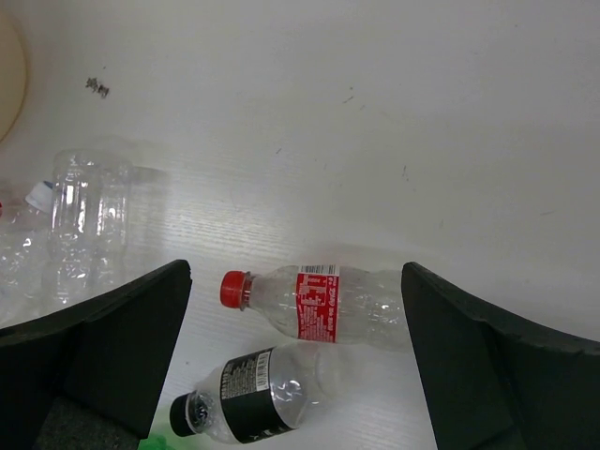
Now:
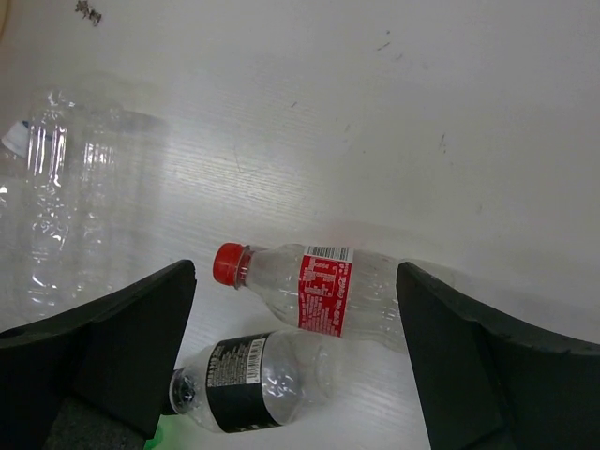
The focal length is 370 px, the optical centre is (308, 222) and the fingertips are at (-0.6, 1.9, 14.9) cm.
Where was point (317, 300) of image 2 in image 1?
[312, 310]
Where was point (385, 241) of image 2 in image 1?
[365, 259]
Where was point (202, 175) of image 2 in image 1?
[203, 216]
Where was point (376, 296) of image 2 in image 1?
[361, 303]
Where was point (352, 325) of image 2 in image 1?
[343, 330]
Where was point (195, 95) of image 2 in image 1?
[192, 149]
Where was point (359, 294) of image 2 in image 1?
[347, 302]
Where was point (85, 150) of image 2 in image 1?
[101, 202]
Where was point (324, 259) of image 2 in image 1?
[316, 274]
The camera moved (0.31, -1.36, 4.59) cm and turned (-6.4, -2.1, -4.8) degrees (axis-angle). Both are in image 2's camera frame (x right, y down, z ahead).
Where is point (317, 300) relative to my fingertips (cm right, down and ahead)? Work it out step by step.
In image 1: (312, 310)
Lens distortion: small
Corrected for the turn = (312, 310) rotated by (6.4, 2.1, 4.8) degrees = (320, 268)
Parallax in y = 268 - 300 = -32 px
Pixels from centre = 268 - 222 = 46 px
Depth = (focal length * move down - pixels from centre * move ahead) / parallax = (370 * (-1.36) - 46 * 4.59) / (-32) = (-503.2 - 211.14) / (-32) = -714.34 / (-32) = 22.3 cm
Right of the camera = (x - centre x) * depth / focal length = (317 - 308) * 22.3 / 370 = 0.5 cm
Down from the camera = (y - centre y) * depth / focal length = (300 - 222) * 22.3 / 370 = 4.7 cm
From the fingertips = (right, down, depth) - fingertips = (0.5, 4.7, 22.3) - (-0.6, 1.9, 14.9) = (1.1, 2.8, 7.4) cm
Is that point where the fingertips would close? no
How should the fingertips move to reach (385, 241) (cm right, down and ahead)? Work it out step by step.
In image 1: (365, 259)
Lens distortion: small
Corrected for the turn = (365, 259) rotated by (6.4, 2.1, 4.8) degrees = (377, 223)
Parallax in y = 223 - 241 = -18 px
Pixels from centre = 223 - 222 = 1 px
Depth = (focal length * move down - pixels from centre * move ahead) / parallax = (370 * (-1.36) - 1 * 4.59) / (-18) = (-503.2 - 4.59) / (-18) = -507.79 / (-18) = 28.2 cm
Right of the camera = (x - centre x) * depth / focal length = (385 - 308) * 28.2 / 370 = 5.9 cm
Down from the camera = (y - centre y) * depth / focal length = (241 - 222) * 28.2 / 370 = 1.4 cm
From the fingertips = (right, down, depth) - fingertips = (5.9, 1.4, 28.2) - (-0.6, 1.9, 14.9) = (6.5, -0.5, 13.3) cm
Is that point where the fingertips would close? no
